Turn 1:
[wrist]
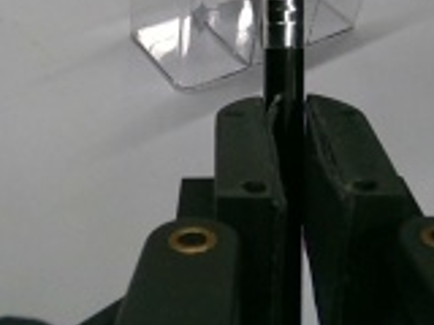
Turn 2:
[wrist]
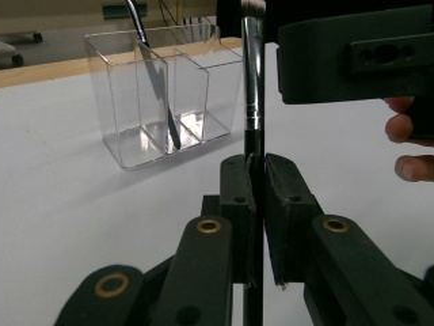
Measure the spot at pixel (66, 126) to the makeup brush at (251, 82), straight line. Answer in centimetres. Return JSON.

{"answer_cm": 27.6}

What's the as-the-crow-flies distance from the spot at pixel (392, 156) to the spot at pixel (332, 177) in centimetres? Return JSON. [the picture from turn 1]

{"answer_cm": 21.3}

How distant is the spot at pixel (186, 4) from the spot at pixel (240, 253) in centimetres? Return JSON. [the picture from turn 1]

{"answer_cm": 20.9}

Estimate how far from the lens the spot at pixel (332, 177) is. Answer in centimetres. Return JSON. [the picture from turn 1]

{"answer_cm": 8.3}

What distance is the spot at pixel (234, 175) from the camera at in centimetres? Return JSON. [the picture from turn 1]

{"answer_cm": 8.0}

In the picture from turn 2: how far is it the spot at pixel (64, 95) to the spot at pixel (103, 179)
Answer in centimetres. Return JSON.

{"answer_cm": 15.5}

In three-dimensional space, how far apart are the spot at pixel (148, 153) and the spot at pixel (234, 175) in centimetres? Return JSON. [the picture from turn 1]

{"answer_cm": 19.3}

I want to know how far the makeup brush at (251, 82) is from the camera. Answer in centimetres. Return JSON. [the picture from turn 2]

{"answer_cm": 8.8}

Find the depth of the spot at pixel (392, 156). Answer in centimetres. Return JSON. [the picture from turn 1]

{"answer_cm": 28.5}

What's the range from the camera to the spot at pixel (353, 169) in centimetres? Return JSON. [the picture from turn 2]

{"answer_cm": 30.9}

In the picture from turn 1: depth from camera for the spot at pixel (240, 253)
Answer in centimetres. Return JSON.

{"answer_cm": 7.1}

